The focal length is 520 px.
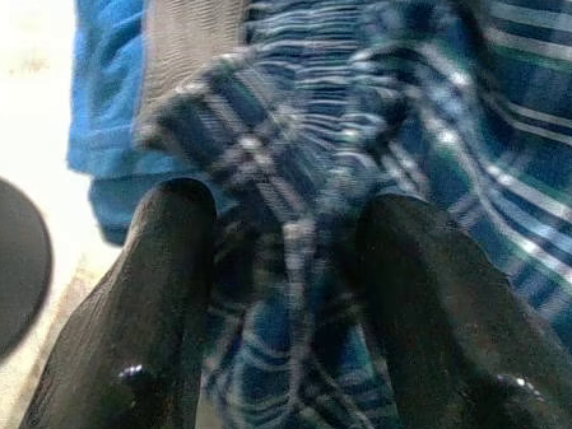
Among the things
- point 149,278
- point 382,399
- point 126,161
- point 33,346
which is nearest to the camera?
point 149,278

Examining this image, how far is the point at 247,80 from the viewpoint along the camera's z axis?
0.271 ft

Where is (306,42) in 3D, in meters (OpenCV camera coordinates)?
(0.005, -0.041, 0.123)

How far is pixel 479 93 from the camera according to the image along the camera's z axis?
0.10m

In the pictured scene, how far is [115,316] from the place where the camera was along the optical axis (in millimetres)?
60

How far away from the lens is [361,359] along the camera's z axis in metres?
0.09

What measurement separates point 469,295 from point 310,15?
87 millimetres

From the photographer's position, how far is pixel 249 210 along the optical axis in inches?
3.31

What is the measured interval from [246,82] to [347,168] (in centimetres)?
2.4

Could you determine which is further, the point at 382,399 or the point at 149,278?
the point at 382,399

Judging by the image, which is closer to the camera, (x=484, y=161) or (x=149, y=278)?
(x=149, y=278)

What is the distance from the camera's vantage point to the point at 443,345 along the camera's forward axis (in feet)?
0.21

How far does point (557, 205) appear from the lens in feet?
0.33

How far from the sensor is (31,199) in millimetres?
739

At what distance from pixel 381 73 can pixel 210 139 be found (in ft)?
0.15

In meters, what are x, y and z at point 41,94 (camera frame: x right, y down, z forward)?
(-0.386, -0.188, 0.785)

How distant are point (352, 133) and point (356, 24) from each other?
0.03m

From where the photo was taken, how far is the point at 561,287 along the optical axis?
96mm

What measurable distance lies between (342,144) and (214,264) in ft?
0.11

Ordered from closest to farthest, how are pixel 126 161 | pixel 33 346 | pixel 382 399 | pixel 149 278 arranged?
pixel 149 278 < pixel 382 399 < pixel 126 161 < pixel 33 346

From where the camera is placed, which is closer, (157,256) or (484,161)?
(157,256)

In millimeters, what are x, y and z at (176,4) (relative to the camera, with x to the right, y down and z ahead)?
(-33, -63, 150)
